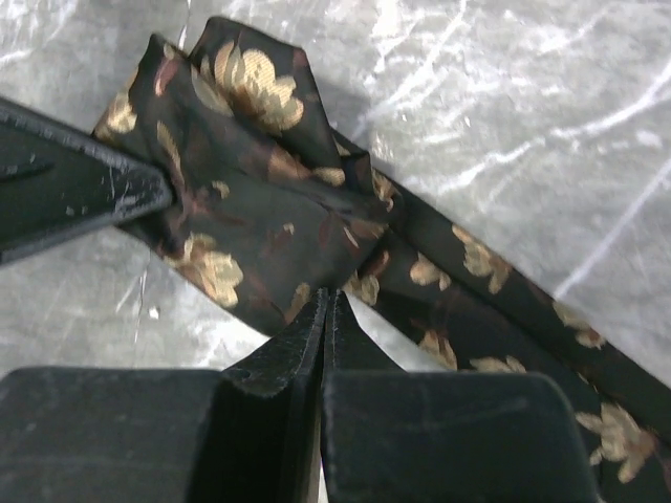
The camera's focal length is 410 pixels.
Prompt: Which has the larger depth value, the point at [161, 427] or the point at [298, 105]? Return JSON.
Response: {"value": "point at [298, 105]"}

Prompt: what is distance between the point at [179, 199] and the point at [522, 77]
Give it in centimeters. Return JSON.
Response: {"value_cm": 13.7}

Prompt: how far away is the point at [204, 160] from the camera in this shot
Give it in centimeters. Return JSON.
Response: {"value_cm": 13.5}

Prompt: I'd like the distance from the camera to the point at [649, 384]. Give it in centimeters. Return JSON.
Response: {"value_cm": 15.9}

